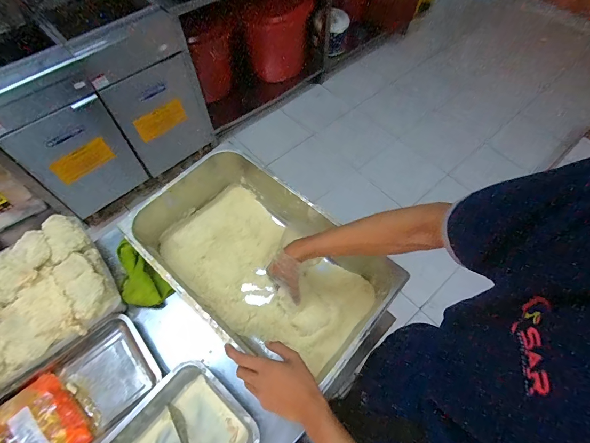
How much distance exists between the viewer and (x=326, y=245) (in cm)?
55.2

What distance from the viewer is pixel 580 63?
0.336 meters

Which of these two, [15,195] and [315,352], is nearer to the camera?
[315,352]

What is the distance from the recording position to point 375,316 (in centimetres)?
58.0

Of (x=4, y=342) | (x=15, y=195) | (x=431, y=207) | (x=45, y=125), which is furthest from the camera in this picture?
(x=15, y=195)

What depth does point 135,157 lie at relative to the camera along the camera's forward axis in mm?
1707

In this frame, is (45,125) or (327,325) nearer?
(327,325)

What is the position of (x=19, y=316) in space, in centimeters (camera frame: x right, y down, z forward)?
(-53.0, 18.2, 61.4)

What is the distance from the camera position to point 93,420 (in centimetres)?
61.3

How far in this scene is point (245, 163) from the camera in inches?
30.83

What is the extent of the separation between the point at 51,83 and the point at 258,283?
1.171m

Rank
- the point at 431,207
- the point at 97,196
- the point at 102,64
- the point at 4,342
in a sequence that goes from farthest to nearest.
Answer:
the point at 97,196
the point at 102,64
the point at 4,342
the point at 431,207

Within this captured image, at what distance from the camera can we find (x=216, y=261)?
0.760 metres

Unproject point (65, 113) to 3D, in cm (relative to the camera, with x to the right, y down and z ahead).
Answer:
(-97.7, -46.0, 135.7)

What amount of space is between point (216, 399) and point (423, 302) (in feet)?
1.537

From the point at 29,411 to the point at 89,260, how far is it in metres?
0.287

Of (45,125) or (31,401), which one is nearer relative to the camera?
(31,401)

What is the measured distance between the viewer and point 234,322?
699 millimetres

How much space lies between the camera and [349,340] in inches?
26.74

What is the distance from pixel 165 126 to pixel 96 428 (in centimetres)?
141.4

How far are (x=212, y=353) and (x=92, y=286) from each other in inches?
10.99

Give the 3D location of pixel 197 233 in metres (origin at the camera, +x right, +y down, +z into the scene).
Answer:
(-0.237, 0.029, 0.772)

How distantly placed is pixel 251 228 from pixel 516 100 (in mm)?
590
